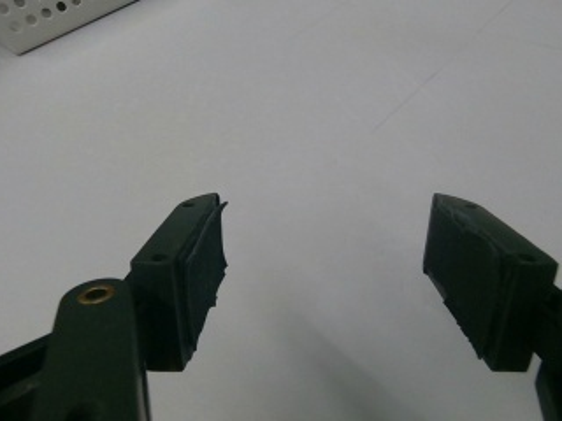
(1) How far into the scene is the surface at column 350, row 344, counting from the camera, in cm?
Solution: 14 cm.
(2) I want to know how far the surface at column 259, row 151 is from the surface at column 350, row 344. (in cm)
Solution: 12 cm.
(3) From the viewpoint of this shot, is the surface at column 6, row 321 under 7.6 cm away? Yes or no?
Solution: No.
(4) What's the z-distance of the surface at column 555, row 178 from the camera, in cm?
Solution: 17 cm.
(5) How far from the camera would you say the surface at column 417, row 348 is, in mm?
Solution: 134 mm.
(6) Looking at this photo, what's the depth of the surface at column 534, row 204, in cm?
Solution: 17 cm.
